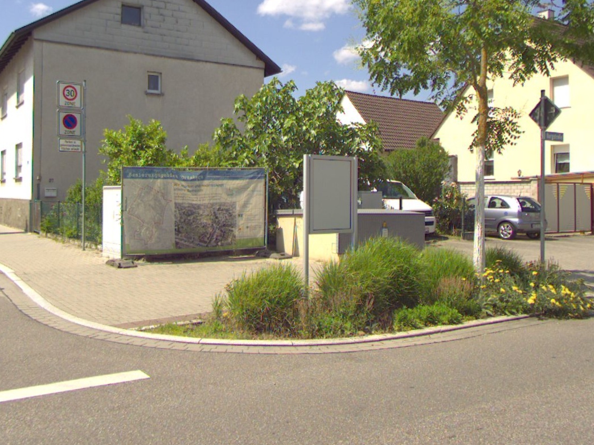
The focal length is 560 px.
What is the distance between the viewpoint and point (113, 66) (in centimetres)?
2117

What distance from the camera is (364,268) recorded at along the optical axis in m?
7.20

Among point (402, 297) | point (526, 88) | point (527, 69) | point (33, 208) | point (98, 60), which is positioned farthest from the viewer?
point (526, 88)

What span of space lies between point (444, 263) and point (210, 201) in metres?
5.67

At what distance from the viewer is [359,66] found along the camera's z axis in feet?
35.2

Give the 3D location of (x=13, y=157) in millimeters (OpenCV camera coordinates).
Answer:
(-12026, -2619, 22285)

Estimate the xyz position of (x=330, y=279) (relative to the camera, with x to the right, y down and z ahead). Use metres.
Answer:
(0.39, 0.68, 7.25)

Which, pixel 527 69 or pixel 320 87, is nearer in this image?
pixel 527 69

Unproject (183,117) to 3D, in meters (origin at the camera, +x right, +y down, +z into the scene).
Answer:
(-4.84, -4.25, 23.09)

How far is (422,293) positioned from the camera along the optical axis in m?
8.21

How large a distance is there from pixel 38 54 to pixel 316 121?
11794 millimetres

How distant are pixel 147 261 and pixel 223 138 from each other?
4.03m

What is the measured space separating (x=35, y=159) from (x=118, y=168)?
10609mm

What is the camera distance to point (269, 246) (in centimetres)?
1378

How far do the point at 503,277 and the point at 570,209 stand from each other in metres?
16.1

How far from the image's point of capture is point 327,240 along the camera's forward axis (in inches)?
479

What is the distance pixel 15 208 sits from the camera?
2139 centimetres

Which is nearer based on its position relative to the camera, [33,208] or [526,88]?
[33,208]

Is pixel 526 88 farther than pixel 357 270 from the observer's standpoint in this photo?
Yes

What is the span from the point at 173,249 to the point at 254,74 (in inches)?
589

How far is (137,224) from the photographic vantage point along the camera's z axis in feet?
37.2

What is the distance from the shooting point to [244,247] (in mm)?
13091

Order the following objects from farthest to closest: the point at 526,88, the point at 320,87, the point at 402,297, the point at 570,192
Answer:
1. the point at 526,88
2. the point at 570,192
3. the point at 320,87
4. the point at 402,297
